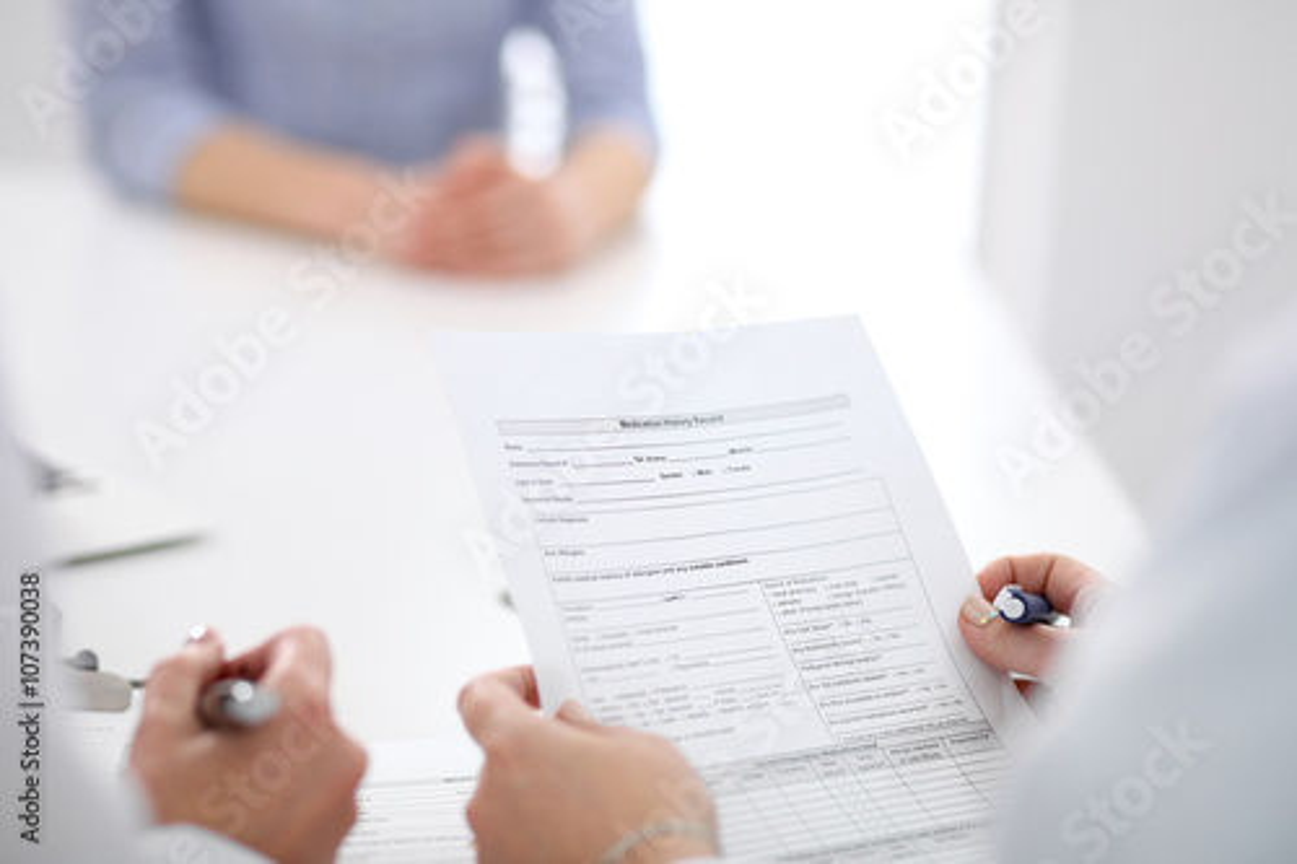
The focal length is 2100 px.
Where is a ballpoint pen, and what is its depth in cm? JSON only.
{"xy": [1020, 608], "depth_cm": 100.1}
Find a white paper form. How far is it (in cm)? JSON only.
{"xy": [385, 795], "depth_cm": 101.8}
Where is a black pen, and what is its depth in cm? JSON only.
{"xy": [237, 704], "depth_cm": 93.9}
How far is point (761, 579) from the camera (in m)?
1.01
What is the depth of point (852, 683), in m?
0.99
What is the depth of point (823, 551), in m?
1.02
